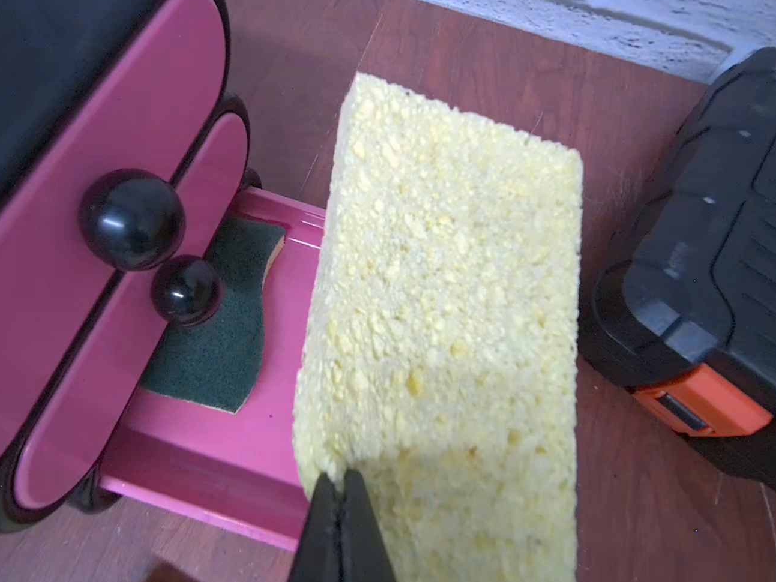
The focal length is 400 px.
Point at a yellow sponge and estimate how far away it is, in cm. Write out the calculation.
Pixel: (441, 318)
Opposite edges: (306, 344), (576, 352)
Size in the image = sqrt((576 - 306)^2 + (352 - 344)^2) = 270 px
Physical size ≈ 7.3 cm
Depth = focal length * physical size / size in the image = 400 * 7.3 / 270 = 10.8 cm
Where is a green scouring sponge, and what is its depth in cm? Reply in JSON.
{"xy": [216, 338], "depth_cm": 23.7}
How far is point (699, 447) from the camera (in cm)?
24.2
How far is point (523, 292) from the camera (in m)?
0.111
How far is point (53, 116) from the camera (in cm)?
11.0
